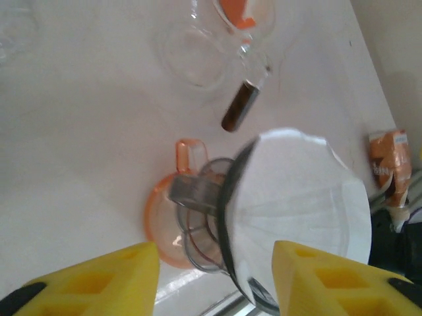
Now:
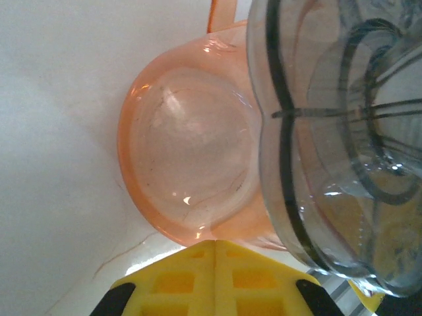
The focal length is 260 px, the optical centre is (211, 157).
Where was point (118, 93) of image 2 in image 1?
[142, 199]
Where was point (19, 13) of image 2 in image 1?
[102, 178]
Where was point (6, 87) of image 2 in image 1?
[101, 208]
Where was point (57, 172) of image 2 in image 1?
[122, 239]
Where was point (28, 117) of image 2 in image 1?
[109, 219]
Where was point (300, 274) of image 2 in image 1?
on the gripper
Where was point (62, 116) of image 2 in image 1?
[121, 215]
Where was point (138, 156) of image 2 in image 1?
[153, 226]
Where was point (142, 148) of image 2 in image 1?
[155, 222]
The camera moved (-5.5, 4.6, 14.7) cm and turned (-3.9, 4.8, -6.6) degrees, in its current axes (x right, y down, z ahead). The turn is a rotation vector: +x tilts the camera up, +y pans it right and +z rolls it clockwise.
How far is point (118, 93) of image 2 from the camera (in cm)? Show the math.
Same point in image 1: (142, 199)
Lens distortion: small
Without the rotation = (142, 199) rotated by (3.9, -4.8, 6.6) degrees = (115, 172)
Shift in y = 172 - 93 = 79 px
Pixels from centre = 172 - 157 = 15 px
Depth = (focal length * move down - pixels from centre * move ahead) / shift = (260 * 4.6 - 15 * 14.7) / 79 = (1196 - 220.5) / 79 = 975.5 / 79 = 12.3 cm
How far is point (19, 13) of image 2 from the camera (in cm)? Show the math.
Same point in image 1: (102, 178)
Lens distortion: small
Without the rotation = (102, 178) rotated by (3.9, -4.8, 6.6) degrees = (75, 146)
Shift in y = 146 - 13 = 133 px
Pixels from centre = 146 - 157 = -11 px
Depth = (focal length * move down - pixels from centre * move ahead) / shift = (260 * 4.6 - (-11) * 14.7) / 133 = (1196 - (-161.7)) / 133 = 1357.7 / 133 = 10.2 cm
